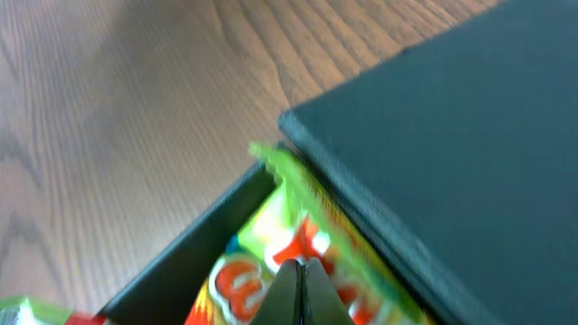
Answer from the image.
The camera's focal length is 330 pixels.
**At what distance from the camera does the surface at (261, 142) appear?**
7.3 in.

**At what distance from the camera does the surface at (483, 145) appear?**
3.0 in.

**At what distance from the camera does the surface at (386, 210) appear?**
2.7 in.

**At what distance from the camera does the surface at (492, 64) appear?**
3.7 in.

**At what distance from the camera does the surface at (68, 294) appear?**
8.2 in.

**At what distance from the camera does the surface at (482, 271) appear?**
2.4 in.

